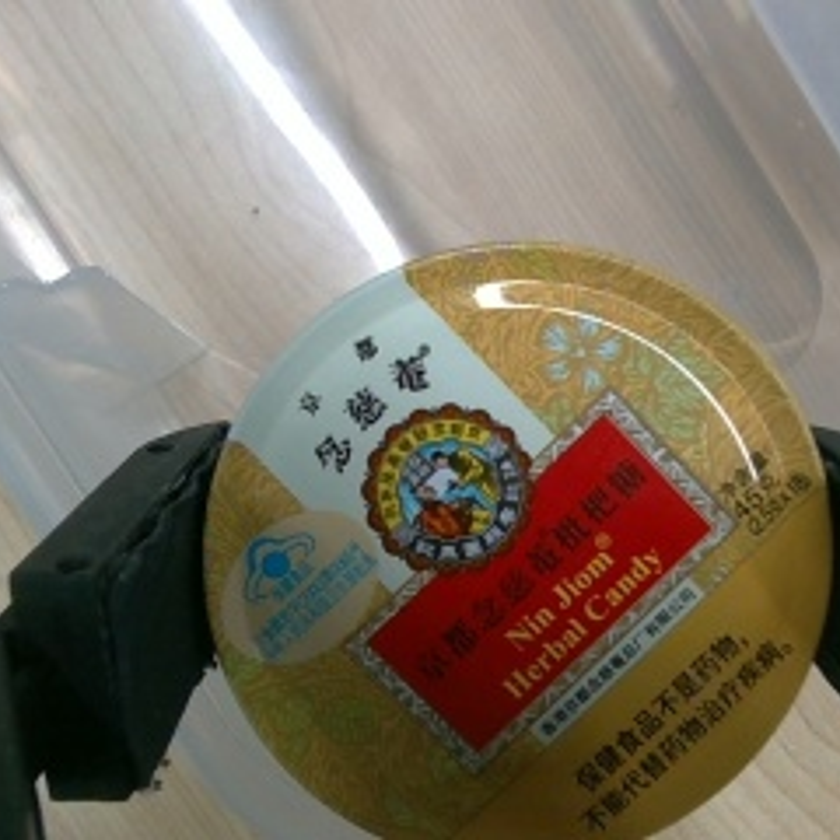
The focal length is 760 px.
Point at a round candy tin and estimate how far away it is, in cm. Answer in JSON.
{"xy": [519, 547], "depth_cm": 7.6}
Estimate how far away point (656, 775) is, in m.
0.08
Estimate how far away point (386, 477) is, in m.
0.08
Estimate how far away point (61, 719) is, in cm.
6.7
